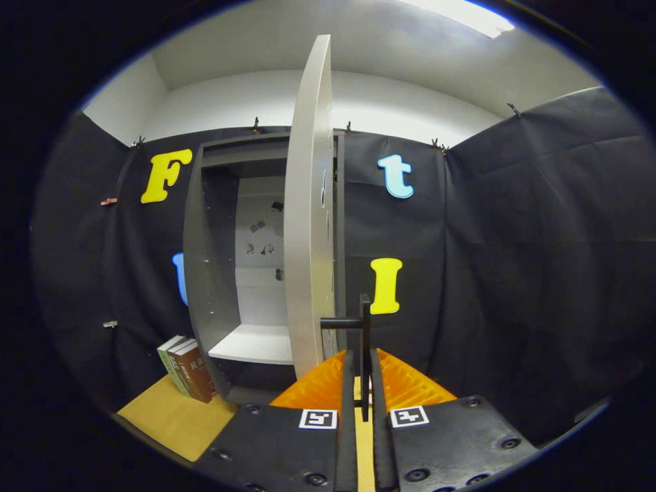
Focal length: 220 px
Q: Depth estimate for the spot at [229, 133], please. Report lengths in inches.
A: It's roughly 39.1 inches from the lens.
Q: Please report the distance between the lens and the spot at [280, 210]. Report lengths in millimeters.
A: It's 804 millimeters away.
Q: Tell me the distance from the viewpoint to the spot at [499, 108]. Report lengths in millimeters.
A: The camera is 1359 millimeters from the spot at [499, 108].
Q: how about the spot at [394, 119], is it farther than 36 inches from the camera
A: Yes.
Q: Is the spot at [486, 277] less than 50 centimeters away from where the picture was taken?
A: No.
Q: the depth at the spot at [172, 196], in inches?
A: I'd say 34.0 inches.
